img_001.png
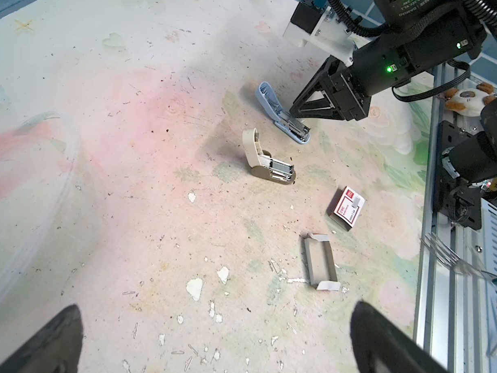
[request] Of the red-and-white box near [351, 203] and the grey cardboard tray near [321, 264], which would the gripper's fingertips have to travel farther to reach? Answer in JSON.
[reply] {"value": "red-and-white box"}
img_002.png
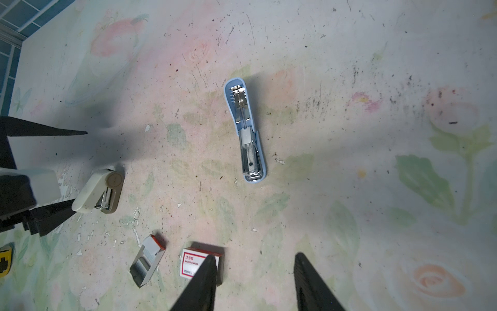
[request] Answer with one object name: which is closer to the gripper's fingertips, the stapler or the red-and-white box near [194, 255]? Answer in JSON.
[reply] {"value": "red-and-white box"}
